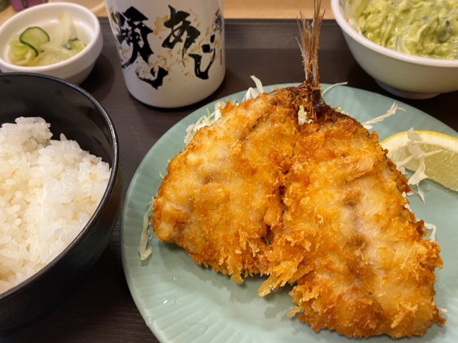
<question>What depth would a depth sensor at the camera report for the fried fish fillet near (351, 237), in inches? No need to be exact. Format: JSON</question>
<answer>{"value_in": 11}</answer>
